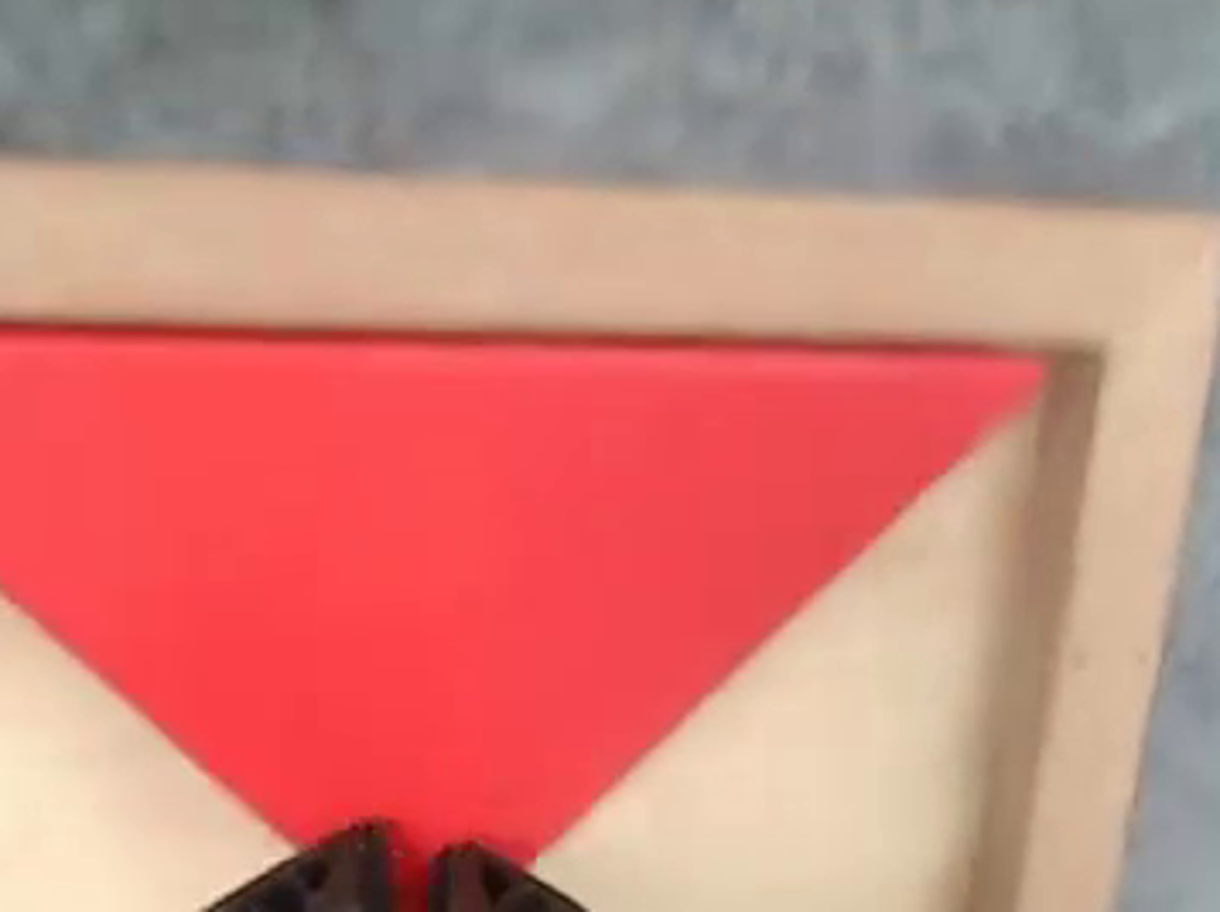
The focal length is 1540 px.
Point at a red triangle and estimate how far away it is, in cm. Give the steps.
Position in the image: (418, 585)
Edges: (373, 813), (384, 338)
Span in pixels = √((384 - 373)² + (813 - 338)²) = 475 px
Real span ≈ 4.0 cm
Distance = focal length · real span / span in pixels = 1540 · 4.0 / 475 = 13.0 cm
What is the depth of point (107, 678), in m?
0.120
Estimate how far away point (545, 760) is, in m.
0.132
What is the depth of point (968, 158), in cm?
12.8
